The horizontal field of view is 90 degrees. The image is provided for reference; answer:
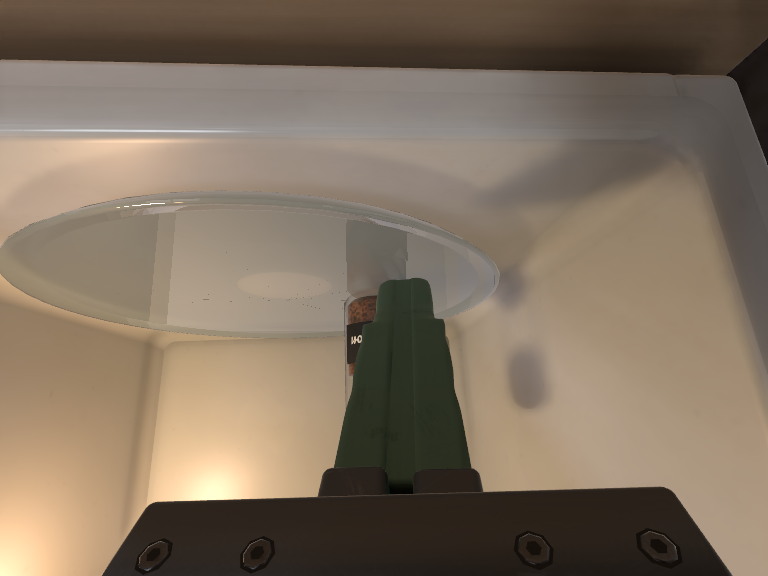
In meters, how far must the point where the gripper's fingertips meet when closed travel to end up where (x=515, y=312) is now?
0.122

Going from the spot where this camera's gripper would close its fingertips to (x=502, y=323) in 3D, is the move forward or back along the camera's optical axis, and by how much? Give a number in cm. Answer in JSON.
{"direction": "forward", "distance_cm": 11.5}

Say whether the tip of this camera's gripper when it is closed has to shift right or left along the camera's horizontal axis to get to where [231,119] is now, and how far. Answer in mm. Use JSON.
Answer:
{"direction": "left", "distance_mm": 55}

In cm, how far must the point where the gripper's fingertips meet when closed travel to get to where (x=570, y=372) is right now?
9.8

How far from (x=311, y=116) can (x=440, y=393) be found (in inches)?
3.49

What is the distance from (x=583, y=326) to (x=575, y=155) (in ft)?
0.285

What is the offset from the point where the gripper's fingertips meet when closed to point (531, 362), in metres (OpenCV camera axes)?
(0.082, 0.042, 0.070)

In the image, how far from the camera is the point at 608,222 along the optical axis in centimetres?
16.3

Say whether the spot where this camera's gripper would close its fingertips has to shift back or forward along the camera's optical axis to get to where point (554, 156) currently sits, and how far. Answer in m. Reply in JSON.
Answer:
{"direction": "back", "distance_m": 0.036}

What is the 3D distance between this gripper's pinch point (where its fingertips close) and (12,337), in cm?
23.3

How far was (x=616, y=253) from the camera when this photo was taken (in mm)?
159

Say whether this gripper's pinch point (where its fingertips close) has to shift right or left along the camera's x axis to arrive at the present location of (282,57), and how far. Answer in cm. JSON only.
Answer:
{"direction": "left", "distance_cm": 4.5}

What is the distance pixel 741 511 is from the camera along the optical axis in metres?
0.110

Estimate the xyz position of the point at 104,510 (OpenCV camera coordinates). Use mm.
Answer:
(-217, 173, 300)

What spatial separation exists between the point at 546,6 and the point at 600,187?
0.219ft

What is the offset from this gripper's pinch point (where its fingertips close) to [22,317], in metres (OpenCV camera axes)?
(-0.225, 0.014, 0.063)

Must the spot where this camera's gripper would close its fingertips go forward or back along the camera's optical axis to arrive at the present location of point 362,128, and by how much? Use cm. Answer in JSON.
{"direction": "back", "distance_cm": 4.9}

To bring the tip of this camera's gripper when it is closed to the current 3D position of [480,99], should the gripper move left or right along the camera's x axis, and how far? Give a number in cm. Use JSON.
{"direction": "right", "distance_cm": 2.2}

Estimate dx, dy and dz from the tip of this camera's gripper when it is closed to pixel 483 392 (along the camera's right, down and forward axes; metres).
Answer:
(0.075, 0.085, 0.160)

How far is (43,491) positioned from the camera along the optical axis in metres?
0.243
